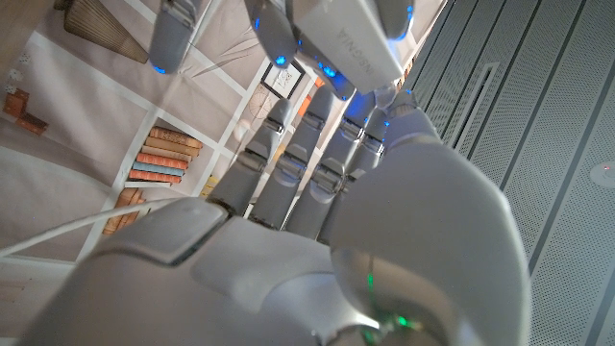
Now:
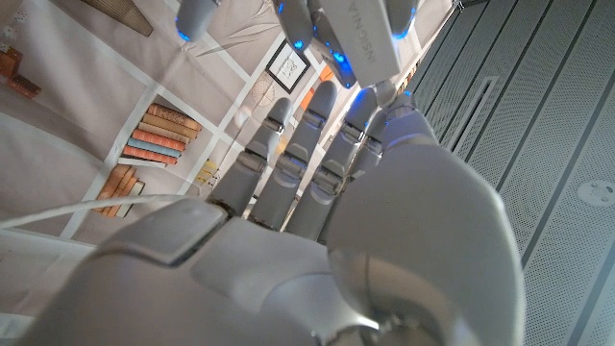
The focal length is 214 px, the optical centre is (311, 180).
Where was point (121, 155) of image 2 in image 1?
[127, 179]
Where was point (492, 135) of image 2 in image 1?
[497, 123]
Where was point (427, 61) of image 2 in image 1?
[426, 49]
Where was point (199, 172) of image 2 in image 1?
[203, 188]
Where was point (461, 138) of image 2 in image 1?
[466, 128]
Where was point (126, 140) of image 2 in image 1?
[131, 164]
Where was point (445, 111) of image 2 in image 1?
[446, 102]
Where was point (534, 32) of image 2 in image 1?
[534, 13]
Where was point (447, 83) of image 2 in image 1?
[447, 73]
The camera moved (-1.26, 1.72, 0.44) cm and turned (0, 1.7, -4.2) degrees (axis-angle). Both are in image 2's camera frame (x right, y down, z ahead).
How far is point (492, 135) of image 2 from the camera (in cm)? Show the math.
Same point in image 1: (497, 123)
Lens distortion: small
With the camera's turn undone = (497, 123) rotated by (0, -1.7, 4.2) degrees = (490, 138)
Disparity in y = 138 - 135 = 3 px, too small to triangulate
Depth ≈ 126.9 cm
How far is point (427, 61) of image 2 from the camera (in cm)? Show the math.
Same point in image 1: (426, 49)
Lens distortion: small, but non-square pixels can throw off triangulation
Depth ≈ 179.4 cm
